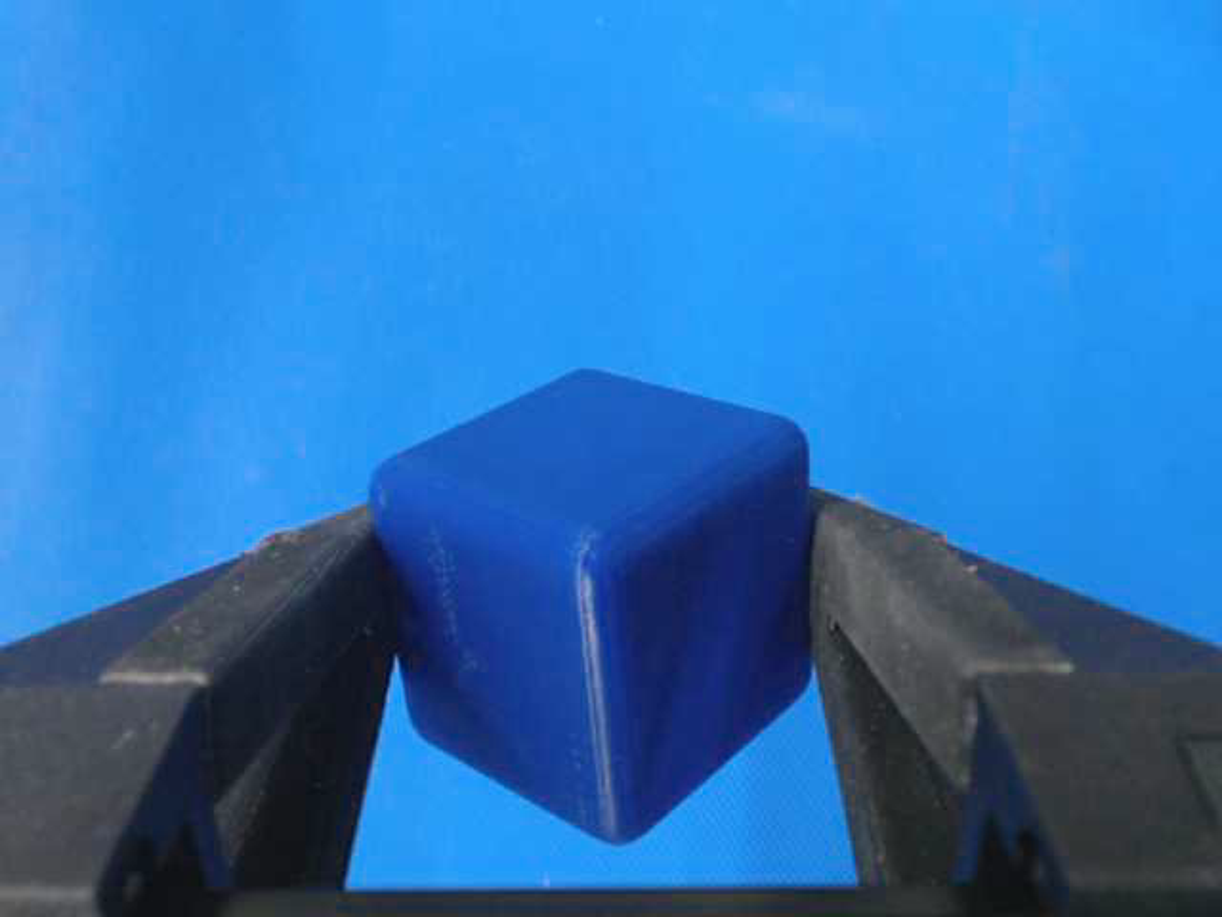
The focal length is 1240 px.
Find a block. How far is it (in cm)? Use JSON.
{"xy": [602, 593], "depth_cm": 11.5}
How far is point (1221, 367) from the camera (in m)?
0.292
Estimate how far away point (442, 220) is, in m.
0.280
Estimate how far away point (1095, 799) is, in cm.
7.8
